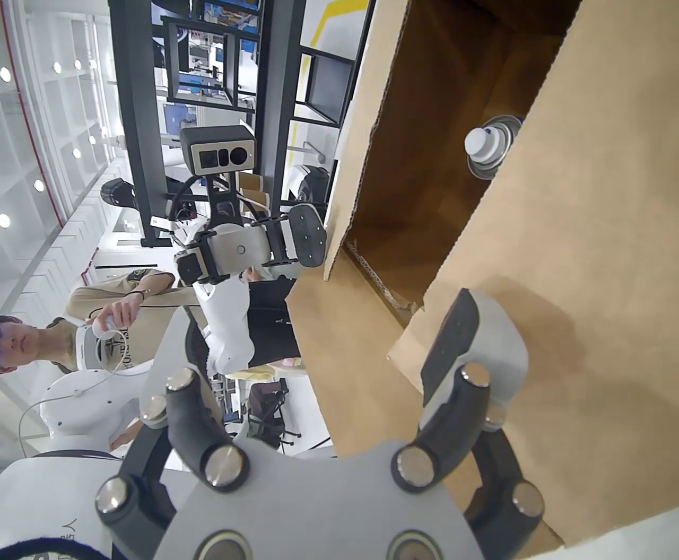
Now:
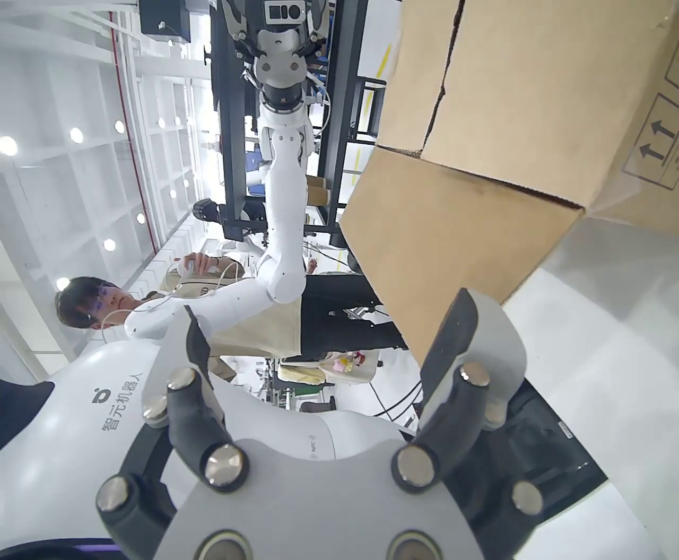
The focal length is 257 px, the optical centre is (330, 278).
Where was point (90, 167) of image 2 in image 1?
out of view
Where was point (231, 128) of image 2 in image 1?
[139, 125]
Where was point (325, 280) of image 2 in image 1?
[269, 287]
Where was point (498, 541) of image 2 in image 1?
on the gripper
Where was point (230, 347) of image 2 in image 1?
hidden
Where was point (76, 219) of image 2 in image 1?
out of view
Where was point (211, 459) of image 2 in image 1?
on the gripper
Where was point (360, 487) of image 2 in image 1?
on the gripper
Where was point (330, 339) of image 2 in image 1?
[278, 348]
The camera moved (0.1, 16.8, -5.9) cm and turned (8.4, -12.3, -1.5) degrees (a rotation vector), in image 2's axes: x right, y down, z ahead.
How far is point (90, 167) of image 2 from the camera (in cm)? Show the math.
Match in image 1: out of view, so can't triangulate
Estimated depth ~ 307.5 cm
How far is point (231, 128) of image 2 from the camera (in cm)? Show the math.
Match in image 1: (139, 125)
Lens distortion: too large to triangulate
Estimated depth ~ 69.5 cm
